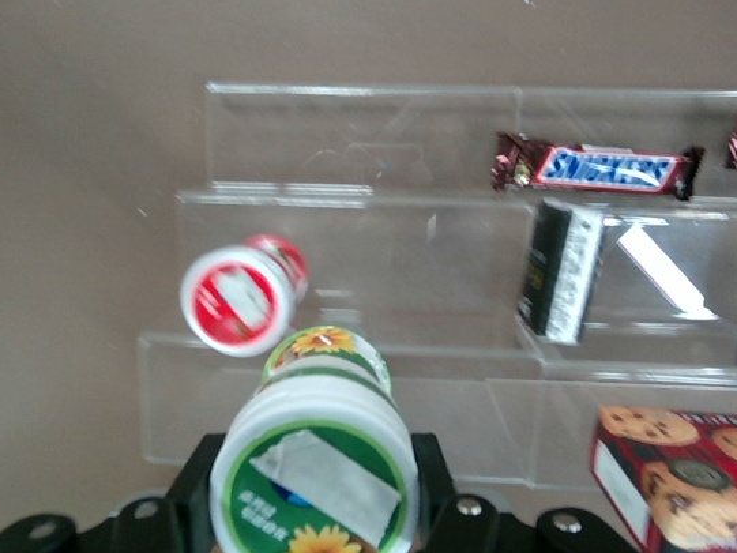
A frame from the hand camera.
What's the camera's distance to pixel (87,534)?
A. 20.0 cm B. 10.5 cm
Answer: B.
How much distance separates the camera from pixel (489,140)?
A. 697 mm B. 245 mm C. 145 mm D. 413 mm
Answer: D.
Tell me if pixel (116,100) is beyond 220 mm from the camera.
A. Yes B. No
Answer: A.
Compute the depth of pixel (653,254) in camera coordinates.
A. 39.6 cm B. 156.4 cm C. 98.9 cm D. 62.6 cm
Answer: A.
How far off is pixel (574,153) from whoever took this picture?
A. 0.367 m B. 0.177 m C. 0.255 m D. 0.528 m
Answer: A.
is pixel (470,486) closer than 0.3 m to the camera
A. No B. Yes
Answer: A.
